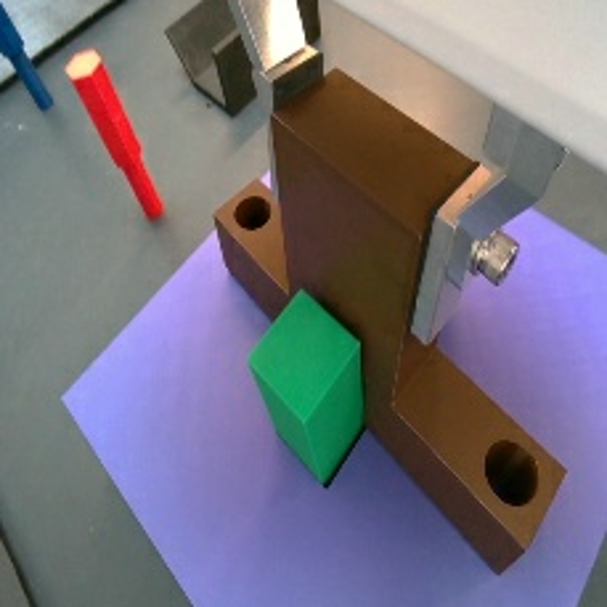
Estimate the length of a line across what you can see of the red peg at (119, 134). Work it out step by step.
Real size ~ 1.9 cm
Endpoints: (104, 142), (130, 129)
Size in the image = sqrt((130 - 104)**2 + (142 - 129)**2) = 29 px
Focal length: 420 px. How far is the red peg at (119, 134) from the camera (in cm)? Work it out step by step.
Distance from the camera = focal length * real size / size in the image = 420 * 1.9 / 29 = 27.5 cm
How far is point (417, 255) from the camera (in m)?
0.118
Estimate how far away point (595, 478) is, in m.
0.177
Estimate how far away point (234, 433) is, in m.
0.200
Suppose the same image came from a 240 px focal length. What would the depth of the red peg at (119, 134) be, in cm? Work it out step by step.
Distance from the camera = focal length * real size / size in the image = 240 * 1.9 / 29 = 15.7 cm
